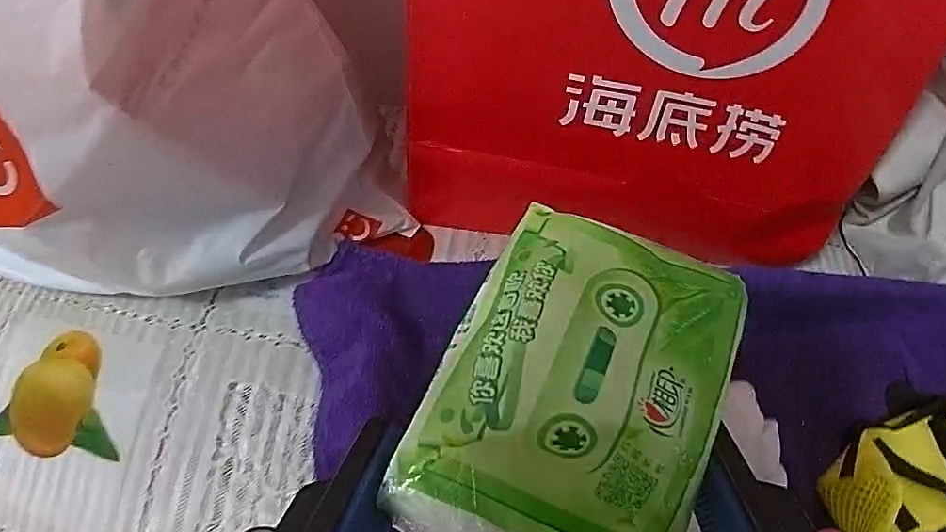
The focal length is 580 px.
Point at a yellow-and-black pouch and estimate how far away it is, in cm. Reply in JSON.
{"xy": [921, 481], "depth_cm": 21.8}
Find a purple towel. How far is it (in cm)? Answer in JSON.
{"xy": [365, 326], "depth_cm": 21.0}
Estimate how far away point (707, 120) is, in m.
0.23
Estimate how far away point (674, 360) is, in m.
0.11
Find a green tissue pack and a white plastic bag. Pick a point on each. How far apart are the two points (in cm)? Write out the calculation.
Green tissue pack: at (568, 392), depth ≈ 10.3 cm
White plastic bag: at (83, 6), depth ≈ 10.1 cm
Gap across the image ≈ 15.2 cm
Depth gap = 10.3 - 10.1 = 0.2 cm
Total distance = sqrt(gap across the image^2 + depth gap^2) = sqrt(15.2^2 + 0.2^2) = 15.2 cm
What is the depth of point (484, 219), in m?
0.29
